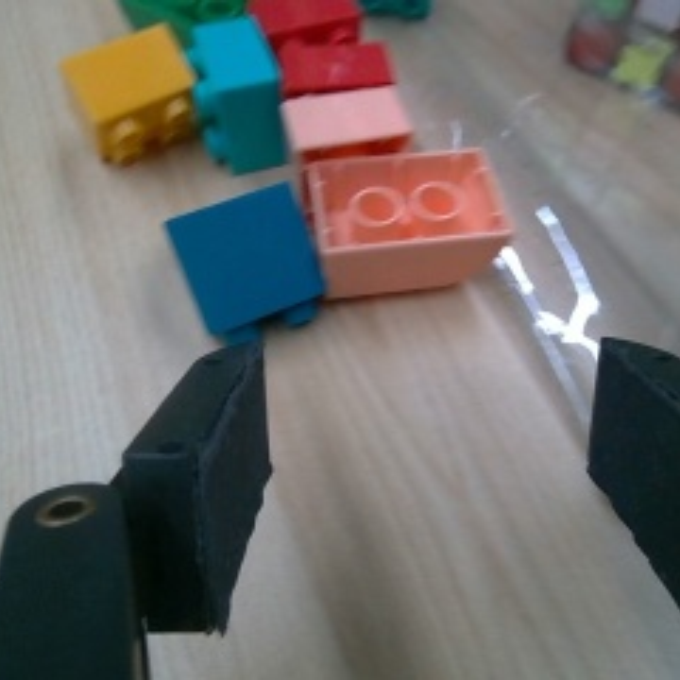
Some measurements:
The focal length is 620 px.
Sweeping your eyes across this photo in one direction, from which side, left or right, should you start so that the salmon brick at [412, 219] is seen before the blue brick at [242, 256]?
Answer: Right
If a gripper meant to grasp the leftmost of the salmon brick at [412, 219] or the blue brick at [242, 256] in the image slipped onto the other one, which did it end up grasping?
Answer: The salmon brick
